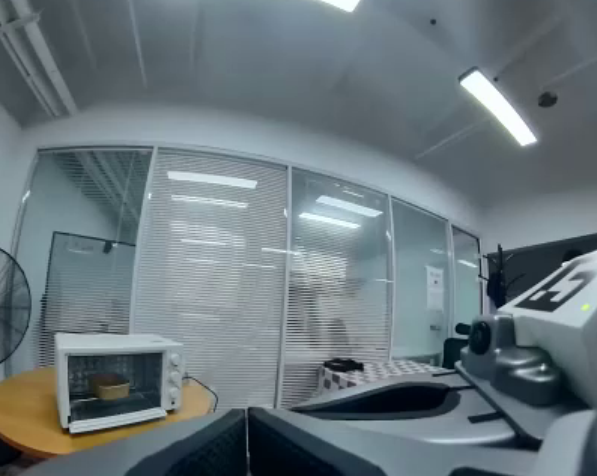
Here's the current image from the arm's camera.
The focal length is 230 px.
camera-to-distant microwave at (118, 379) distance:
0.5 meters.
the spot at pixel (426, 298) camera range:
2.3 meters.
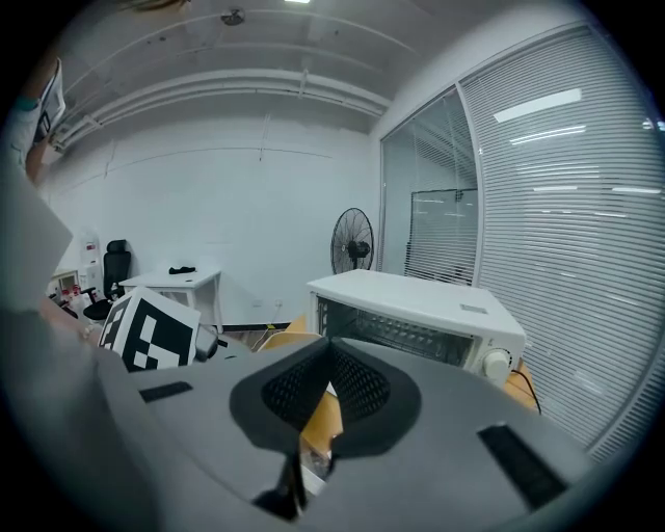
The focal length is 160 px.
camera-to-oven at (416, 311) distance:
0.2 meters.
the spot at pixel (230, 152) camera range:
1.3 meters.
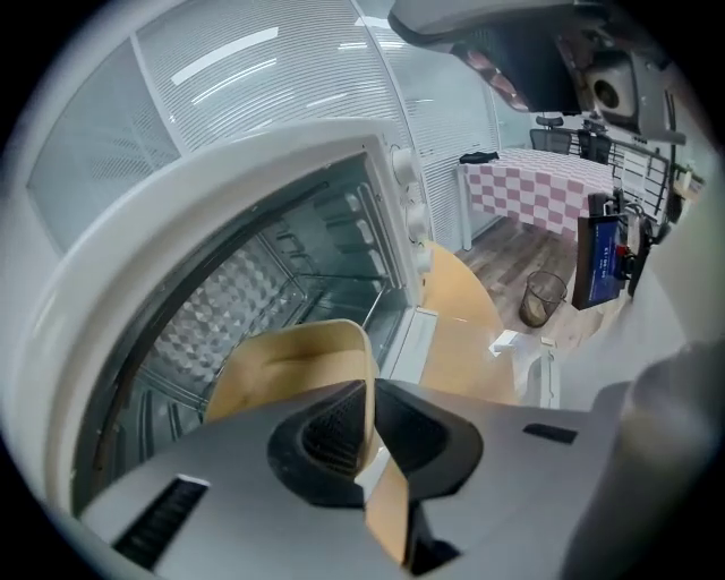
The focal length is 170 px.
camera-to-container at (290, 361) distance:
0.2 meters.
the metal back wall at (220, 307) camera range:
0.2 meters.
